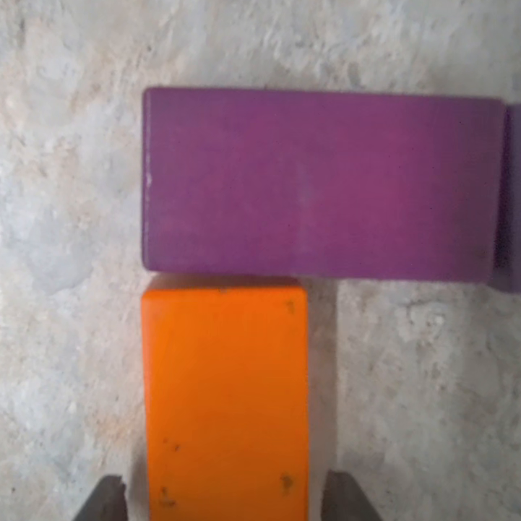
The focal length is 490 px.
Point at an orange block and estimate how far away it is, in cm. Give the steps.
Position in the image: (225, 433)
Edges: (147, 457), (309, 455)
Size in the image = √((309 - 147)² + (457 - 455)²) = 162 px
Physical size ≈ 2.8 cm
Distance = focal length · physical size / size in the image = 490 · 2.8 / 162 = 8.5 cm
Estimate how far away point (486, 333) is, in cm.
10.3
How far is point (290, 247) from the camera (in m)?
0.085
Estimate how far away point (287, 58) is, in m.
0.097
